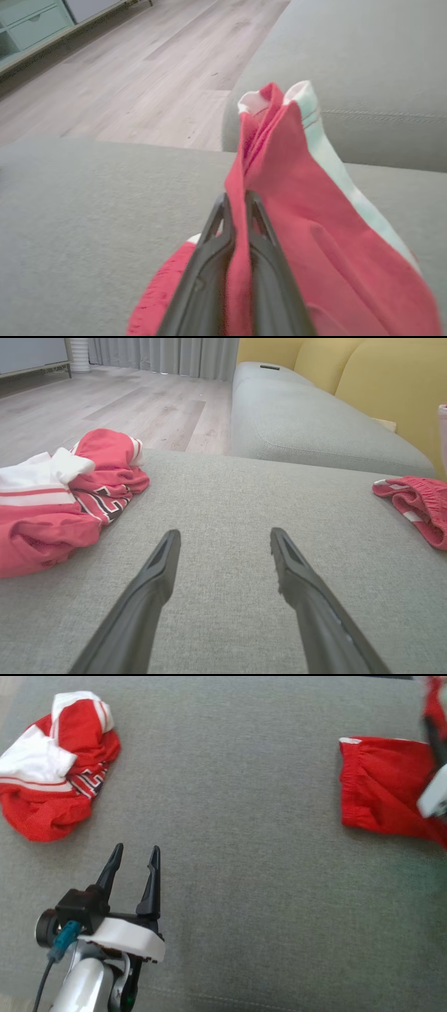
z offset the spot at pixel [62, 56] from the spot at pixel [35, 147]	5.7ft
more distant: the spot at pixel [125, 35] or the spot at pixel [319, 16]	The spot at pixel [125, 35]
the spot at pixel [56, 0] z-depth	6.4ft
